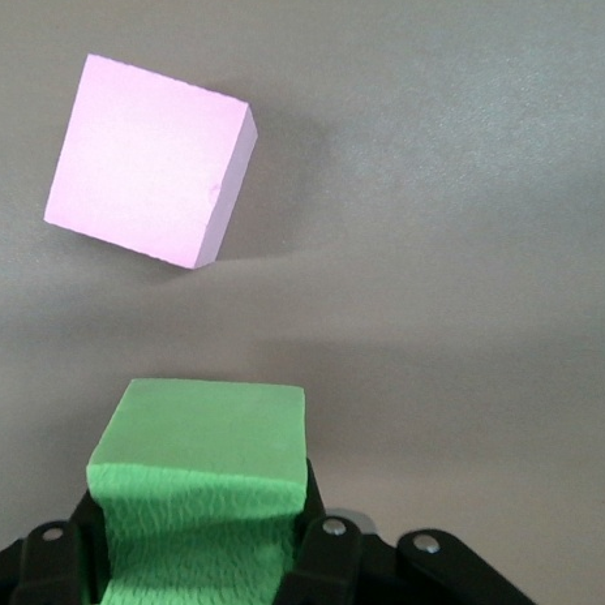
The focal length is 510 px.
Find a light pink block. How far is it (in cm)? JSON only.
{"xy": [157, 147], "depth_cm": 17.3}
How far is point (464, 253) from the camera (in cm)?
22.6
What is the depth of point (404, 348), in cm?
23.4
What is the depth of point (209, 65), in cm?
22.6
